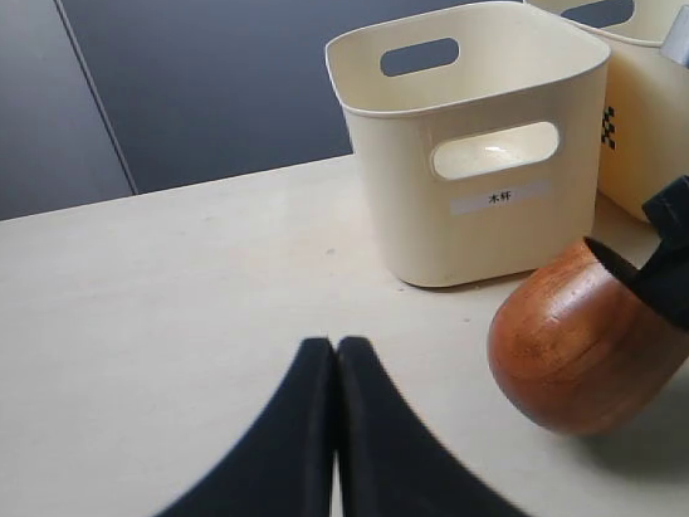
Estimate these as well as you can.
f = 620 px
true distance the point at 641,483 to the point at 233,154	35.2 inches
the point at 233,154 depth (from camera)	42.9 inches
spatial distance the point at 617,359 to the point at 237,138	35.1 inches
range to the point at 641,483	12.6 inches
